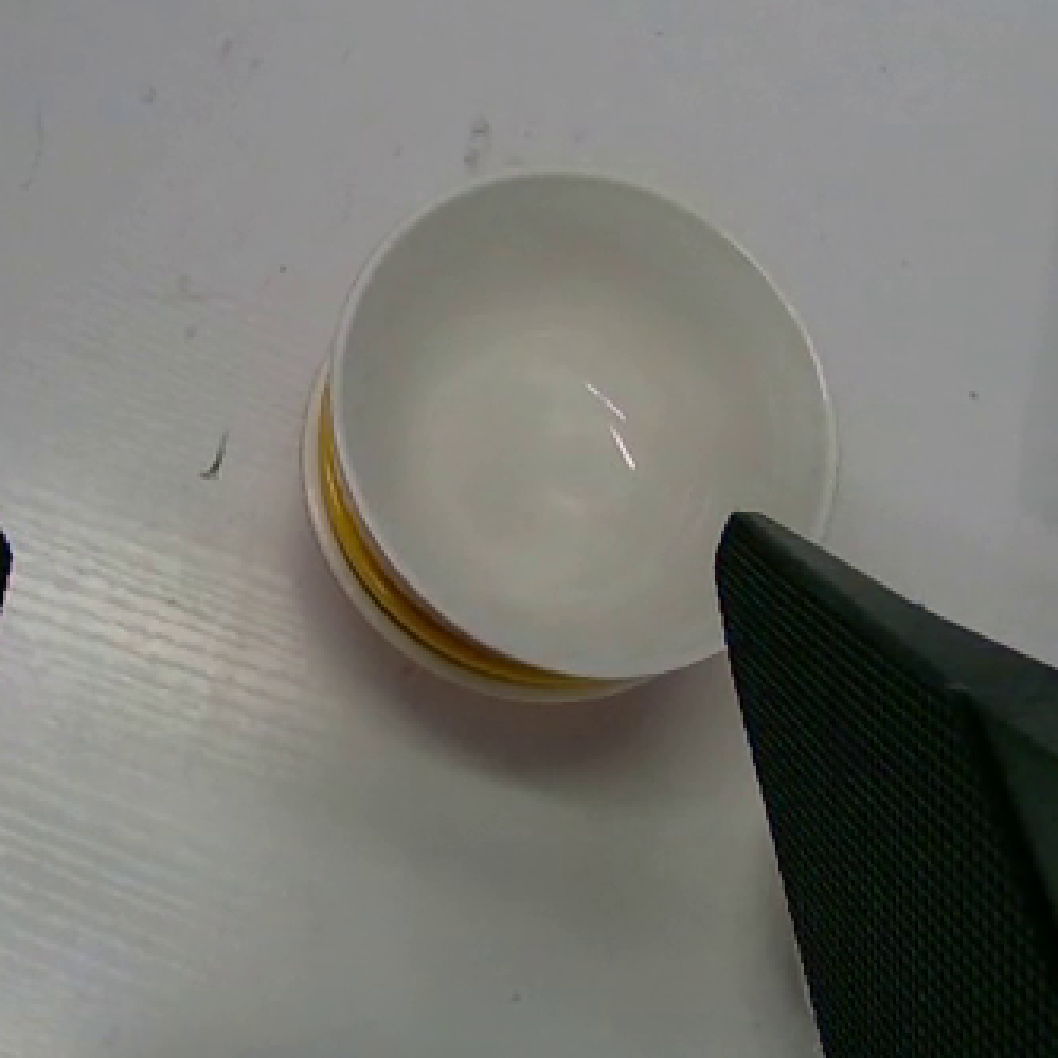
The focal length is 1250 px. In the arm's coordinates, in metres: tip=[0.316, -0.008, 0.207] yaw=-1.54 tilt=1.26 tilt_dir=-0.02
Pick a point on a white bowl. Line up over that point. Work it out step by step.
White bowl: at (576, 379)
Spot straight below the gripper: (264, 724)
Gap right in the picture ≈ 0.072 m
Gap up in the picture ≈ 0.082 m
Picture right, in the arm's axes = (cos(yaw), sin(yaw)) = (cos(-1.54), sin(-1.54)) = (0.031, -1.000)
Picture up, in the arm's axes = (-sin(yaw), cos(yaw)) = (1.000, 0.031)
Move = gap right × picture right + gap up × picture up = 0.072 × (0.031, -1.000) + 0.082 × (1.000, 0.031) = (0.084, -0.069) m
New position = tip + move = (0.316, -0.008) + (0.084, -0.069) = (0.400, -0.077) m
Length of the move = √(0.084² + (-0.069)²) = 0.109 m
Lined up already (within 0.02 m)? 0.109 ≥ 0.02, so no
